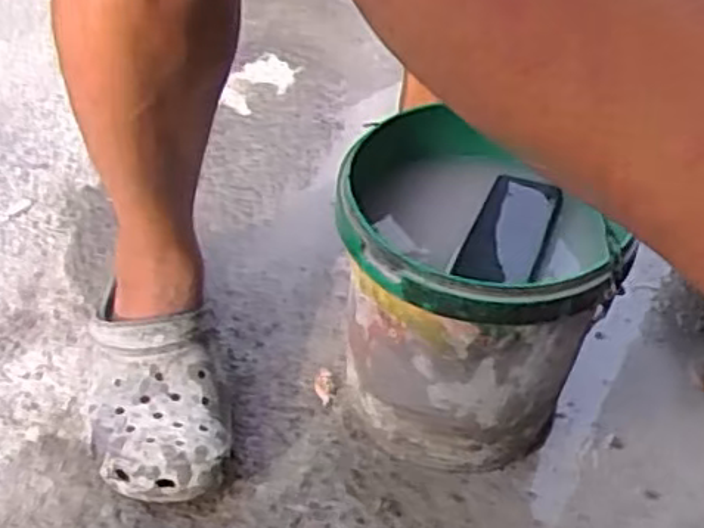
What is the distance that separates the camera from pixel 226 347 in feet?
2.68

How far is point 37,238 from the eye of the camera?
908 mm

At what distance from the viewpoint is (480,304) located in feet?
1.89

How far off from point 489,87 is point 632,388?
611 mm

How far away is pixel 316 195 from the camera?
0.98 m

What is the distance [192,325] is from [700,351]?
1.582 feet

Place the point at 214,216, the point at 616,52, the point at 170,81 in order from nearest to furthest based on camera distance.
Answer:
1. the point at 616,52
2. the point at 170,81
3. the point at 214,216

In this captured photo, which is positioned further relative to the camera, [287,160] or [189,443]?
[287,160]

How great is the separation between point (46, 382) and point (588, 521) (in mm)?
482

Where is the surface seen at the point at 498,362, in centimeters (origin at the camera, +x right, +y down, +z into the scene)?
(10.6, 7.1, 63.1)

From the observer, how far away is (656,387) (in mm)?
811

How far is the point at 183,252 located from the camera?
74.1 cm

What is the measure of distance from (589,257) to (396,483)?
9.76 inches

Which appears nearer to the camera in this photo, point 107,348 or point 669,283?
point 107,348

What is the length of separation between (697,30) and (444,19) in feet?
0.24

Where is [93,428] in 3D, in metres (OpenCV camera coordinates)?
(-0.209, 0.133, 0.706)

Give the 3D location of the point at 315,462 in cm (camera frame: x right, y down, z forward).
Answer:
(-3.1, 16.7, 73.3)

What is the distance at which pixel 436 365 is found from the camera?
2.092ft

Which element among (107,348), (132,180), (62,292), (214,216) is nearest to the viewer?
(132,180)

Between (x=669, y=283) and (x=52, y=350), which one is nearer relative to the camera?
(x=52, y=350)

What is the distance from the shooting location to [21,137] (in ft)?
3.41

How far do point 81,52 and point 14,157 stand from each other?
48.0 cm

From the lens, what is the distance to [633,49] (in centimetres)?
25.3
